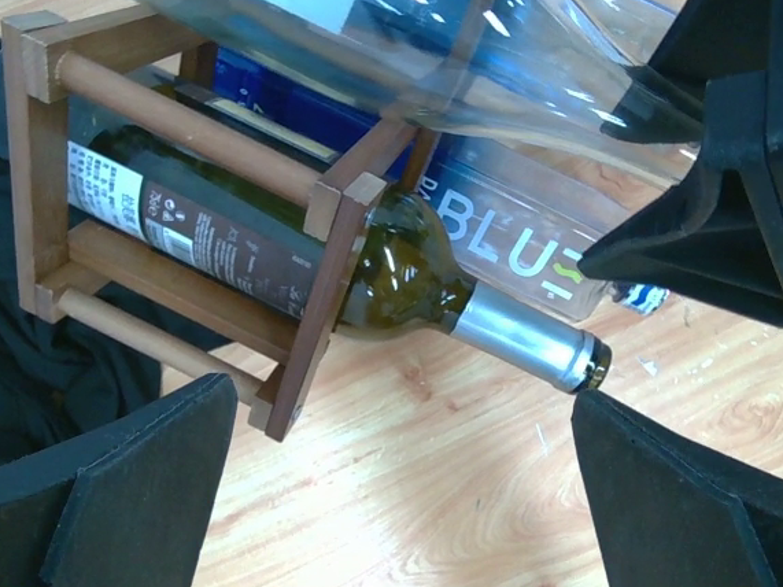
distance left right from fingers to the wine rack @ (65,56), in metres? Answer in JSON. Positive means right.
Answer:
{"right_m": -0.111}
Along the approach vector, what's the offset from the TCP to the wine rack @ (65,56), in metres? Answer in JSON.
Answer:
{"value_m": 0.103}
